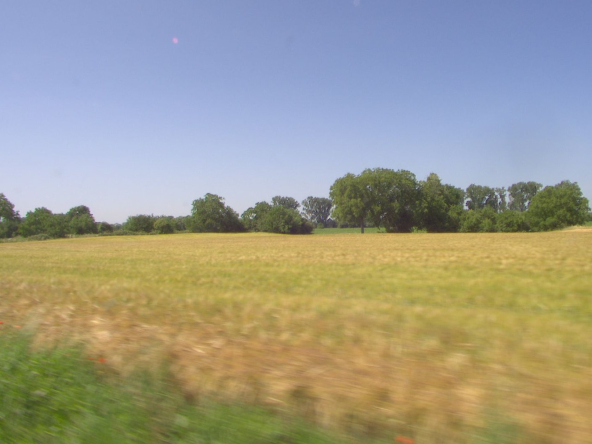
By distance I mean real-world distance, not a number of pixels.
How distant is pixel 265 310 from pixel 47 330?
295 cm

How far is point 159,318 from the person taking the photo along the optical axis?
6628mm

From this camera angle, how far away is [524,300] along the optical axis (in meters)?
8.21

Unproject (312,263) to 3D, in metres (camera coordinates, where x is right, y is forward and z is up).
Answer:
(0.66, 16.82, -1.56)

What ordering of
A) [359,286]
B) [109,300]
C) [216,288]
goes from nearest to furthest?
[109,300] < [359,286] < [216,288]

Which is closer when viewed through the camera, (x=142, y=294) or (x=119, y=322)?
(x=119, y=322)

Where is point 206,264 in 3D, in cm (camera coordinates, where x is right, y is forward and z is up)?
(-373, 1874, -173)

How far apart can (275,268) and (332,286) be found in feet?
13.9

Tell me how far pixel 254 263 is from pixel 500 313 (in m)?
11.8

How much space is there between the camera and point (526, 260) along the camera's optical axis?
15479mm

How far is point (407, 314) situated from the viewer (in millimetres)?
6788

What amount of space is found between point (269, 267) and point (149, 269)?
4597 millimetres

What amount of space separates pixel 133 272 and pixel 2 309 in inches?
330

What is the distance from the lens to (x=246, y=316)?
671cm

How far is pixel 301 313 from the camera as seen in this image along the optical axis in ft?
22.6

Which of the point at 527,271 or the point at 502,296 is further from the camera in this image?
the point at 527,271

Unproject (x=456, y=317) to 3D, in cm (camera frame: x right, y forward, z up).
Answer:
(245, 649, -141)

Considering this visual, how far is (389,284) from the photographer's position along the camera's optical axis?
11.2 m

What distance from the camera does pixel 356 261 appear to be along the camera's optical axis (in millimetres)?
17216

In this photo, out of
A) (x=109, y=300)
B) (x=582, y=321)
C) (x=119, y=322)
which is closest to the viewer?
(x=119, y=322)

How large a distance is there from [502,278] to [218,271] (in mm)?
9034

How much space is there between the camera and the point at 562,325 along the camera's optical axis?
6000 mm

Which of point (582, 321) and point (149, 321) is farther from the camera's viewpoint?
point (582, 321)
